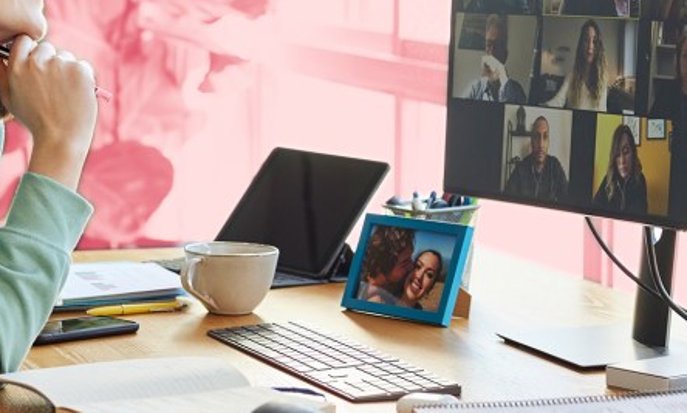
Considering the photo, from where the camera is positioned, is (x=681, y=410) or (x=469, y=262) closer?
(x=681, y=410)

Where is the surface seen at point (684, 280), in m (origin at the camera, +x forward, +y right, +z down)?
(2.29, 0.46, 0.10)

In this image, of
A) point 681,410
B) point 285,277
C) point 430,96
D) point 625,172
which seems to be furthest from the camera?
point 430,96

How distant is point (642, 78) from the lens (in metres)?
1.64

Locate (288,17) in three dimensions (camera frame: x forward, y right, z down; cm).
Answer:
(351, -12, -40)

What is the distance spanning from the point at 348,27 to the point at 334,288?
1.41 metres

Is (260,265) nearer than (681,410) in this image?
No

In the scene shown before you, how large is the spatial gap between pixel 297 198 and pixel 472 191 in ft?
1.12

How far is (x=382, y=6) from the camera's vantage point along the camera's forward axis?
323 cm

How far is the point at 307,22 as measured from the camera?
348cm

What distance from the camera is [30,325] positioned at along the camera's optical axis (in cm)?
151

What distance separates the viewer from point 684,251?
227 cm

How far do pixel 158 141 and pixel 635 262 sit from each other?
120cm

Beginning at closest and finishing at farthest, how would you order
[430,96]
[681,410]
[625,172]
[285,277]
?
[681,410] → [625,172] → [285,277] → [430,96]

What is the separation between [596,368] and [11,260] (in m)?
0.57

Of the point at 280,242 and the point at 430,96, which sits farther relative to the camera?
the point at 430,96

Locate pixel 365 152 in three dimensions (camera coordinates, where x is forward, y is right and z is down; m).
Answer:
(3.33, 0.04, -0.11)

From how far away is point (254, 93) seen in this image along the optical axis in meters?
3.57

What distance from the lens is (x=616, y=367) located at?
1523mm

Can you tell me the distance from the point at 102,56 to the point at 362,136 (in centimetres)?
57

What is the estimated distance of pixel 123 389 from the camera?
4.66ft

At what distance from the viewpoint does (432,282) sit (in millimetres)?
1824

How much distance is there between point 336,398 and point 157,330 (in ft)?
1.24
